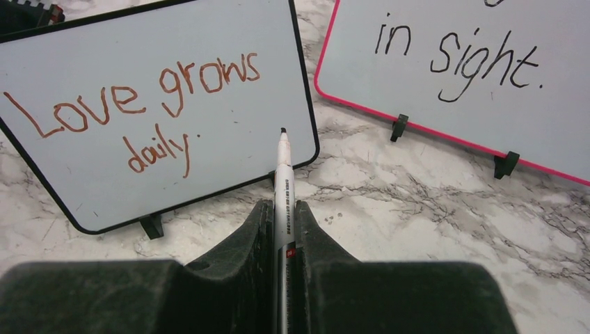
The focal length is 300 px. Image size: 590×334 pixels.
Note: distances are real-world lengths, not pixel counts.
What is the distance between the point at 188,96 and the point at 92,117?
0.094m

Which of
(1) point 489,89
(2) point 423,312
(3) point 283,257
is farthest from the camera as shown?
(1) point 489,89

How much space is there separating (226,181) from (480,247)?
327 mm

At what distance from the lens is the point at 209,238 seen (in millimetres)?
370

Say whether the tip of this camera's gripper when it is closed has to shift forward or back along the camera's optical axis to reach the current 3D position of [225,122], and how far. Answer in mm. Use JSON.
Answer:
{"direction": "forward", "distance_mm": 186}

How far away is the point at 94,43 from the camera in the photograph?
0.268 metres

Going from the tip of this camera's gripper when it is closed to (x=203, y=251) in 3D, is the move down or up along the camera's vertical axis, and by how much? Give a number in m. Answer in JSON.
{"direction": "down", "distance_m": 0.080}

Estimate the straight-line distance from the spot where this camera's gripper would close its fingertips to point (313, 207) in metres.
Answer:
0.247

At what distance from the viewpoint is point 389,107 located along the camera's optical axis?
43.0 centimetres

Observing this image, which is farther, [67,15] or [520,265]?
[67,15]

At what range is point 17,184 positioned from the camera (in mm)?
394

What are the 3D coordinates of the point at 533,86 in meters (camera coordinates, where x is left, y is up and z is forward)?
(-0.291, 0.102, 0.368)

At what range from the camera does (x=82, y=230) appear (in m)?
0.338

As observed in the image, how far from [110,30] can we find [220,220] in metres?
0.231

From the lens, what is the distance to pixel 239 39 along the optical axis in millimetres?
303

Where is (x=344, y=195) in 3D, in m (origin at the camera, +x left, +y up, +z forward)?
(-0.062, -0.035, 0.402)

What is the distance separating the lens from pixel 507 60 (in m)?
0.369

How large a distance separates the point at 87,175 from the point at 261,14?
24.6cm

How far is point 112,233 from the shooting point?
1.208 feet

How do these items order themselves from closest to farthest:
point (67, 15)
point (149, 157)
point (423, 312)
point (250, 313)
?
point (423, 312) → point (250, 313) → point (149, 157) → point (67, 15)

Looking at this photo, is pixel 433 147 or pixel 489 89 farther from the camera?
pixel 433 147

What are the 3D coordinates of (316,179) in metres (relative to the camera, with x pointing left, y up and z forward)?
(-0.026, -0.014, 0.412)

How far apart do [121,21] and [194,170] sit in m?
0.161

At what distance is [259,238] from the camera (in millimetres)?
96

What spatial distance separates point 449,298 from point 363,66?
0.434m

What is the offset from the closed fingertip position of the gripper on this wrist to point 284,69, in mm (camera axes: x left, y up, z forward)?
(8, 127, 180)

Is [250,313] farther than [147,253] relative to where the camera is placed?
No
